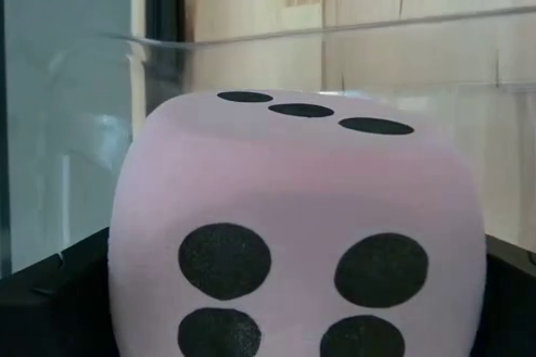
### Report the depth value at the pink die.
It's about 6.0 cm away.

